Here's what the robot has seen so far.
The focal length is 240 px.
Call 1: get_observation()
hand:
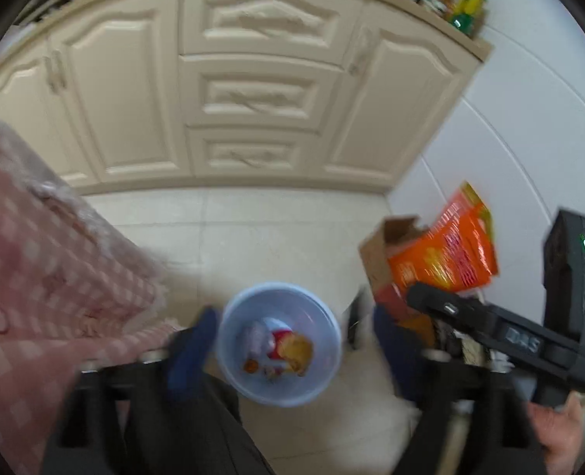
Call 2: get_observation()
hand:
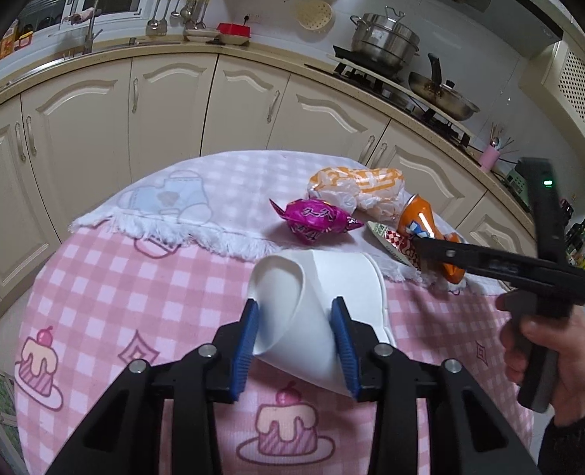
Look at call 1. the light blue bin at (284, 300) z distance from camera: 53.4 centimetres
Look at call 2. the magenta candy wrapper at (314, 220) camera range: 18.1 centimetres
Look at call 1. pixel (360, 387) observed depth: 64.1 centimetres
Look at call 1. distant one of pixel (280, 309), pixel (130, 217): pixel (130, 217)
